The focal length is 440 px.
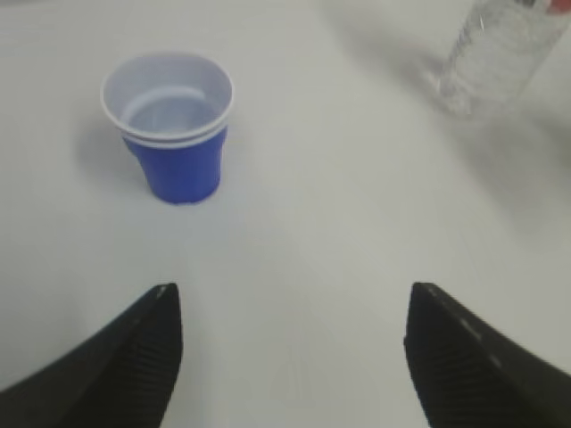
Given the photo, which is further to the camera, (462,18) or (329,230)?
(462,18)

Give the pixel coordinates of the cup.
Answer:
(172,131)

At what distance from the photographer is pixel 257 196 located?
313mm

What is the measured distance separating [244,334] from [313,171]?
5.11 inches

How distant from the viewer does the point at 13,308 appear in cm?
25.9

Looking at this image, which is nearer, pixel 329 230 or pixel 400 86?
pixel 329 230

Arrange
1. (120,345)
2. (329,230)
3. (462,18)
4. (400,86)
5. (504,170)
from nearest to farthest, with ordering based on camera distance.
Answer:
(120,345) < (329,230) < (504,170) < (400,86) < (462,18)

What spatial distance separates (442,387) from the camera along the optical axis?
0.095 m

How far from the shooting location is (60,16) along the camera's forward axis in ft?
1.310

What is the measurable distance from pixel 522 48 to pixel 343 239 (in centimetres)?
18.4

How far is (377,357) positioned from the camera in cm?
26.1

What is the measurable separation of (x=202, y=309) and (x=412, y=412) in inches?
5.24

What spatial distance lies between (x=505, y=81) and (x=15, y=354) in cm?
37.4

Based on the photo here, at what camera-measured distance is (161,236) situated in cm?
29.0

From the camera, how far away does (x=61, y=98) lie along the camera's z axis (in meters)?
0.347

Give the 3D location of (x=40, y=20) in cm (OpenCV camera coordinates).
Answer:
(-21.8, -15.9, 39.4)

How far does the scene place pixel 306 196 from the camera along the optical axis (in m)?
0.316

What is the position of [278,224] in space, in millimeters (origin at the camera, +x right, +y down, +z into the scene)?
(-5, 17, 302)
